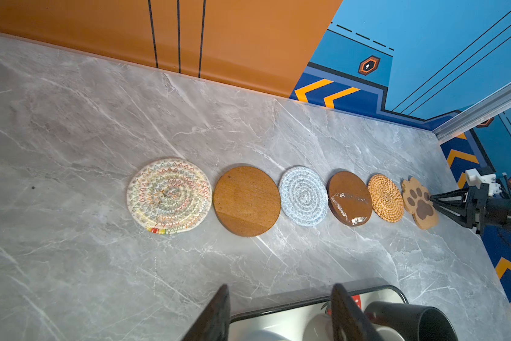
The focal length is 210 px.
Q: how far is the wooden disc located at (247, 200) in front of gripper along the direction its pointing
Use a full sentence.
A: Along the gripper's pointing direction, the wooden disc located at (247, 200) lies ahead of the fingertips by 8.6 inches.
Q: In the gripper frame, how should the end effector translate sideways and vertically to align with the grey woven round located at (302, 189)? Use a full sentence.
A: To line the gripper up with the grey woven round located at (302, 189) in its own frame, it should move 1.6 inches to the right and 3.9 inches down.
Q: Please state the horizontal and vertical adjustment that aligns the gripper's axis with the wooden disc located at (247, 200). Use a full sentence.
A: Aligning the claw with the wooden disc located at (247, 200) in gripper coordinates takes 2.0 inches to the left and 3.4 inches down.
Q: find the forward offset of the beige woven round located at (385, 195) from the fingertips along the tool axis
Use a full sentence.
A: The approach-axis offset between the TCP and the beige woven round located at (385, 195) is 13.4 inches.
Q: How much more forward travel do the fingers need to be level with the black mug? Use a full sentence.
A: The along-axis distance from the fingertips to the black mug works out to 4.3 inches.
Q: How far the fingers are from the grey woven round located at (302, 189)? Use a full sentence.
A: Distance from the claw tips to the grey woven round located at (302, 189) is estimated at 11.5 inches.
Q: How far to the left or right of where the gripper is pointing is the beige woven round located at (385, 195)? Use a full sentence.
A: To line the gripper up with the beige woven round located at (385, 195), it needs to move 9.6 inches to the right.
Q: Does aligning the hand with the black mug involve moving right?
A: Yes
